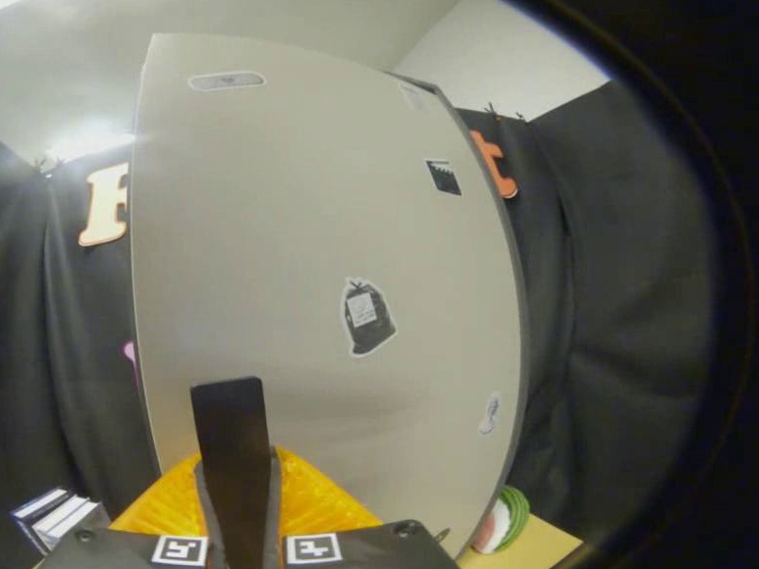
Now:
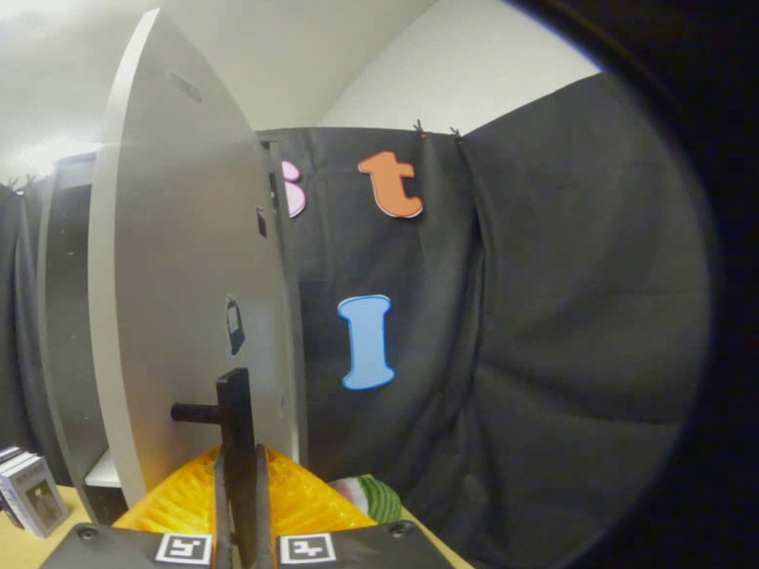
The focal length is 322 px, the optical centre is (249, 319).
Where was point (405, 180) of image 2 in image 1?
[496, 160]
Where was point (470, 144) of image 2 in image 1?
[539, 129]
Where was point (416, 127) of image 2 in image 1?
[488, 109]
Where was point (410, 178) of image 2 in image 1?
[500, 158]
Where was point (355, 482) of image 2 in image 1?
[499, 492]
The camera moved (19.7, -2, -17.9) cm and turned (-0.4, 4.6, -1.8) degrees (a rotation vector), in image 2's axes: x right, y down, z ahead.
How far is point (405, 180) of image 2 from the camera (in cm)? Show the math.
In image 1: (496, 160)
Lens distortion: too large to triangulate
Estimated depth: about 86.8 cm
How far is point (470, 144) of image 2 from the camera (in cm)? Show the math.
In image 1: (539, 129)
Lens distortion: too large to triangulate
Estimated depth: about 76.4 cm
